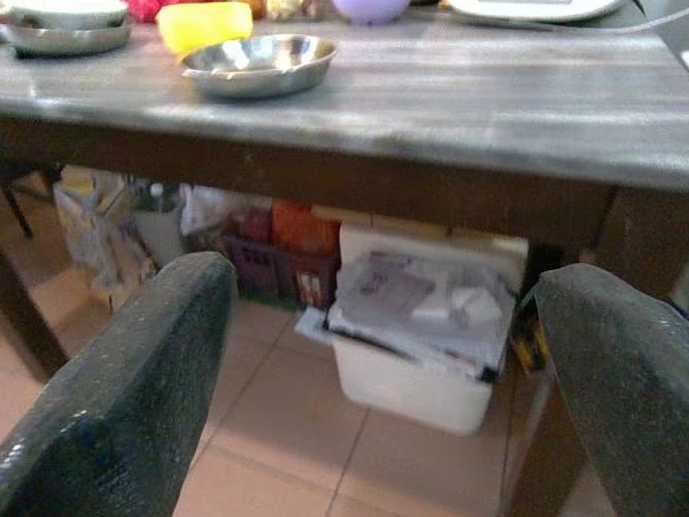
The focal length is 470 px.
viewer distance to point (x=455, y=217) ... 37.9 cm.
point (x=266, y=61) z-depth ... 50.0 cm.
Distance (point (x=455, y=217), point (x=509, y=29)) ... 39.3 cm.
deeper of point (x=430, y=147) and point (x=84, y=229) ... Point (x=84, y=229).
